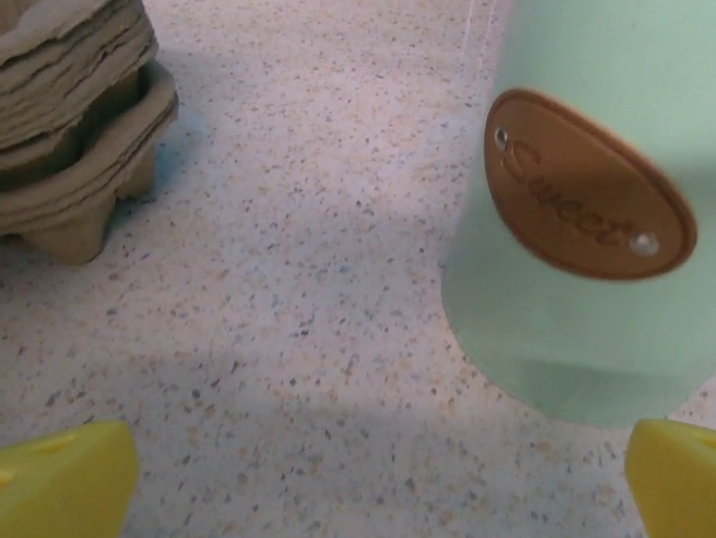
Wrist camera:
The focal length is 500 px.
1. The pale green canister located at <598, 206> or the spot at pixel <359, 147>, which one's closer?
A. the spot at pixel <359, 147> B. the pale green canister located at <598, 206>
B. the pale green canister located at <598, 206>
2. Find the real distance, not the image one, between the spot at pixel <636, 44> and the spot at pixel <482, 427>.
A. 21.9cm B. 7.0cm C. 12.4cm
C. 12.4cm
3. How much more remote from the camera is the spot at pixel <491, 24> than the spot at pixel <636, 44>?
A. 26.8cm B. 41.6cm
A. 26.8cm
